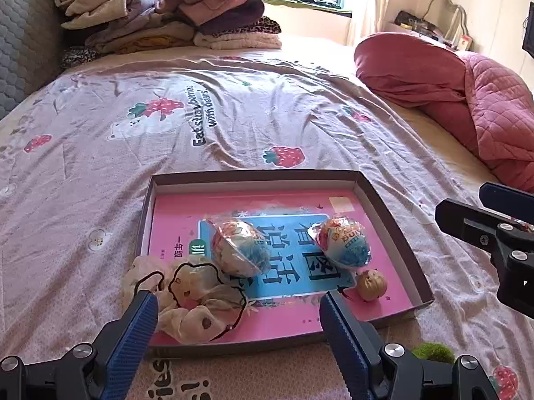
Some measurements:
Tell me the width of the toy egg @ column 239, row 247 in the real world. Reply in plain English.

My estimate is 54 mm.

Which has more distance from the camera: the pink quilt @ column 460, row 91 or the toy egg @ column 239, row 247? Reply in plain English.

The pink quilt is more distant.

